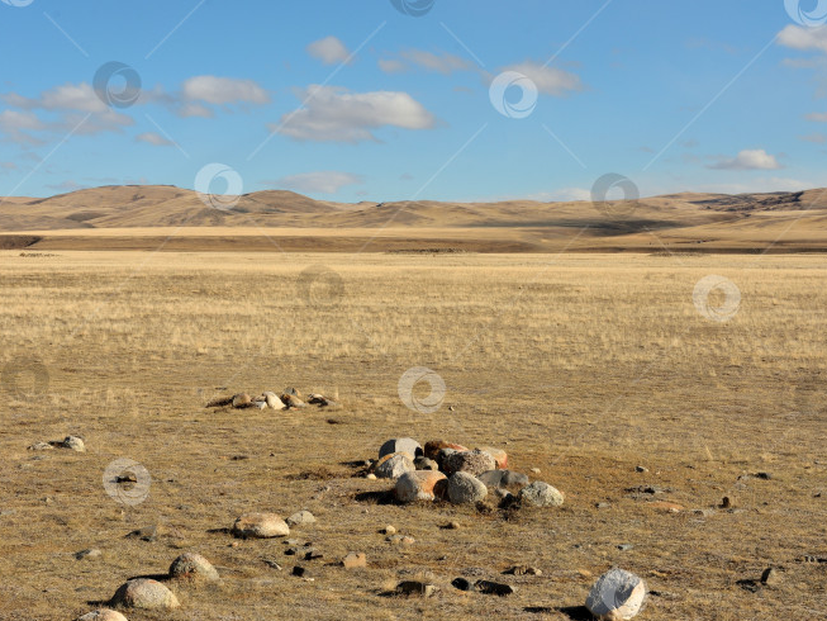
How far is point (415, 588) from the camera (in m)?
7.414
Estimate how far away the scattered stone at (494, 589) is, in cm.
746.9
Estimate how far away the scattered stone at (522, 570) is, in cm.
798.8
